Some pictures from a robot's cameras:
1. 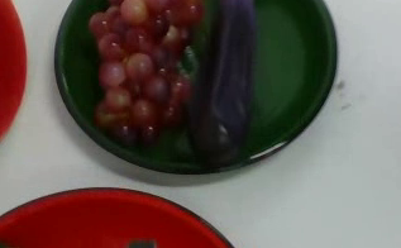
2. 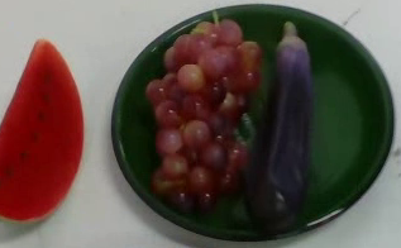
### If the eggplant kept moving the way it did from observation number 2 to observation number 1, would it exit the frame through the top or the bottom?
The top

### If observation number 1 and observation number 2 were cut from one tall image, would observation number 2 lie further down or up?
Up

